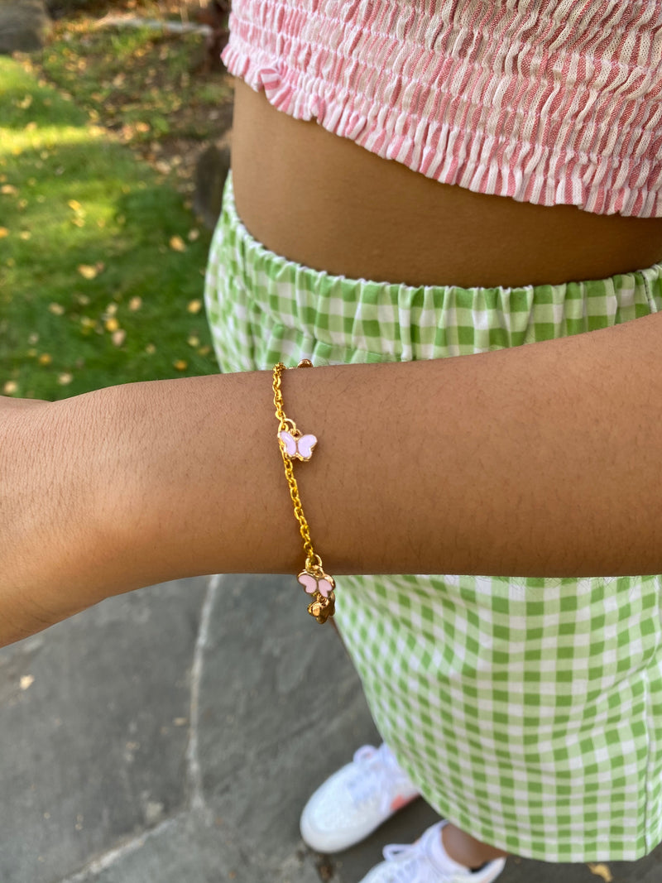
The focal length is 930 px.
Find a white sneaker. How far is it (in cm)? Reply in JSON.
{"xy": [356, 801], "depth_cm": 100.6}
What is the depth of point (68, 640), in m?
1.219
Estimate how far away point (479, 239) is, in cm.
55.0
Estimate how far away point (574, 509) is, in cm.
42.5
